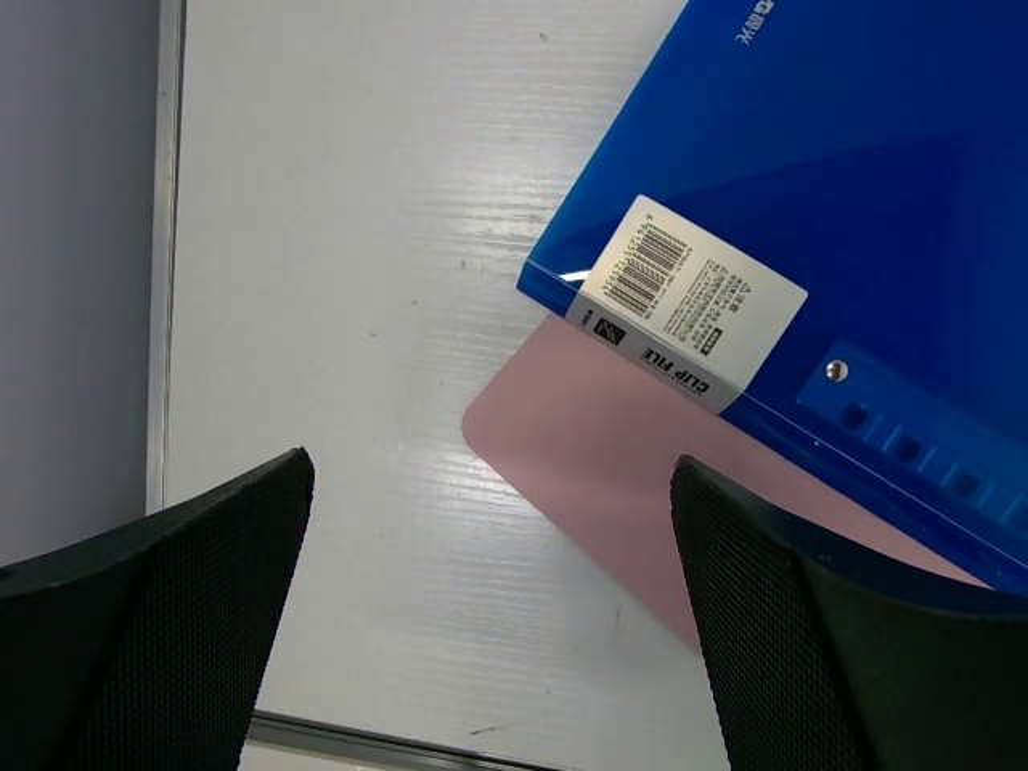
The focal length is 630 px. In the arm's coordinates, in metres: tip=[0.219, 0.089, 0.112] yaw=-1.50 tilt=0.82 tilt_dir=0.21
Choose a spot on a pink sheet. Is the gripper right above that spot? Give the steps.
Pink sheet: at (587, 434)
Spot straight below the gripper: (538, 415)
Offset right in the picture ≈ 0.020 m
Offset up in the picture ≈ -0.007 m
Picture right, in the arm's axes = (cos(yaw), sin(yaw)) = (cos(-1.50), sin(-1.50)) = (0.071, -0.997)
Picture up, in the arm's axes = (-sin(yaw), cos(yaw)) = (0.997, 0.071)
Move = offset right × picture right + offset up × picture up = 0.020 × (0.071, -0.997) + (-0.007) × (0.997, 0.071) = (-0.006, -0.020) m
Target = tip + move = (0.219, 0.089) + (-0.006, -0.020) = (0.213, 0.069) m
Distance to move = √((-0.006)² + (-0.020)²) = 0.021 m
Lined up (within 0.02 m)? 0.021 ≥ 0.02, so no
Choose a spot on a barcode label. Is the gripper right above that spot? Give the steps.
Barcode label: at (636, 281)
Spot straight below the gripper: (538, 415)
Offset right in the picture ≈ 0.037 m
Offset up in the picture ≈ 0.052 m
Picture right, in the arm's axes = (cos(yaw), sin(yaw)) = (cos(-1.50), sin(-1.50)) = (0.071, -0.997)
Picture up, in the arm's axes = (-sin(yaw), cos(yaw)) = (0.997, 0.071)
Move = offset right × picture right + offset up × picture up = 0.037 × (0.071, -0.997) + 0.052 × (0.997, 0.071) = (0.054, -0.033) m
Target = tip + move = (0.219, 0.089) + (0.054, -0.033) = (0.273, 0.056) m
Distance to move = √(0.054² + (-0.033)²) = 0.063 m
Lined up (within 0.02 m)? 0.063 ≥ 0.02, so no
